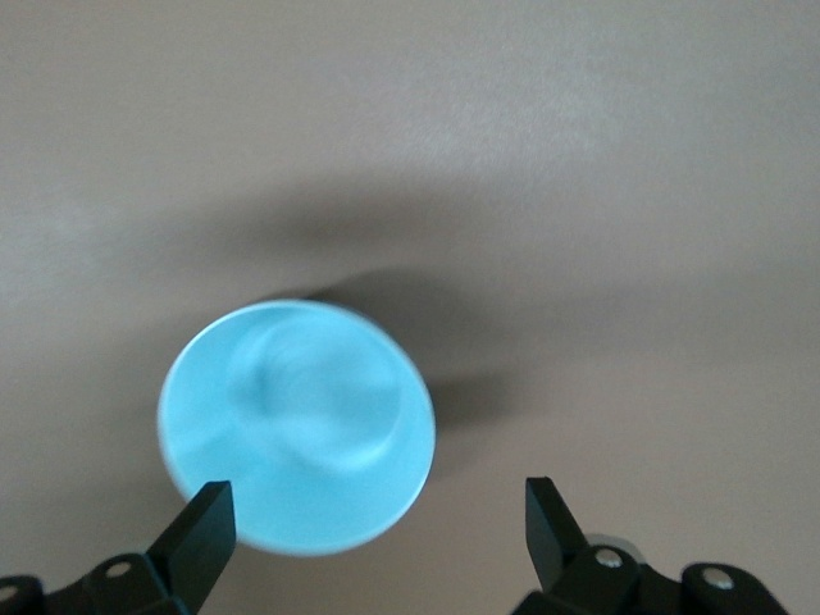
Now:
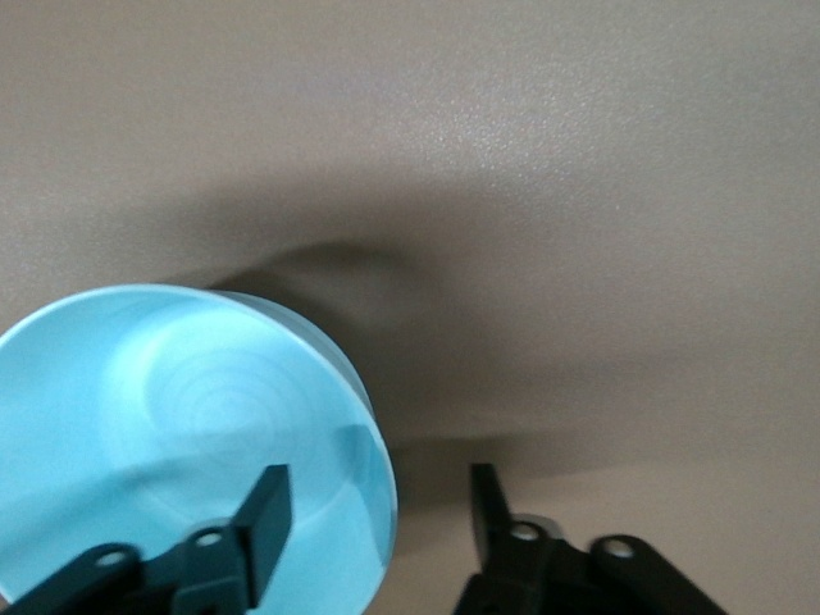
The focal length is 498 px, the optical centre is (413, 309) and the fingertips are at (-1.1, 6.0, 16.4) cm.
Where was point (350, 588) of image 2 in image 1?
[403, 491]
